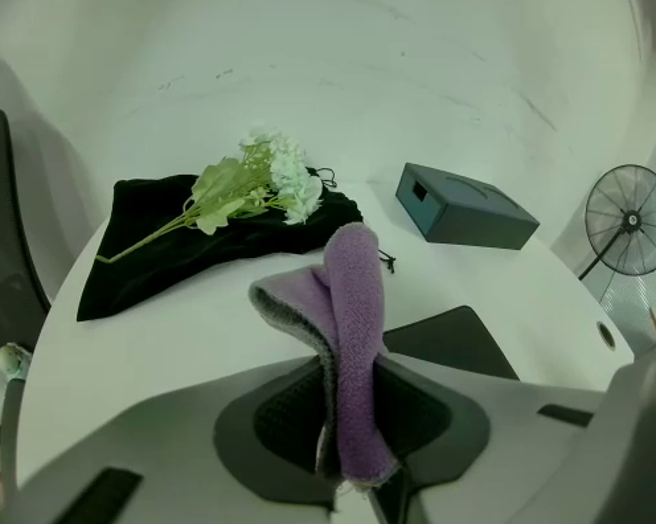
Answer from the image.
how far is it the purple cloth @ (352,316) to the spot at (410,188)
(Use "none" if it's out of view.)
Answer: 11.6 inches
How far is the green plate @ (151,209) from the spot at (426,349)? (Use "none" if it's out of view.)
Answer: none
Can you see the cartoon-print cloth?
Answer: nope
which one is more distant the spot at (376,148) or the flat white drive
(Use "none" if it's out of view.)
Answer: none
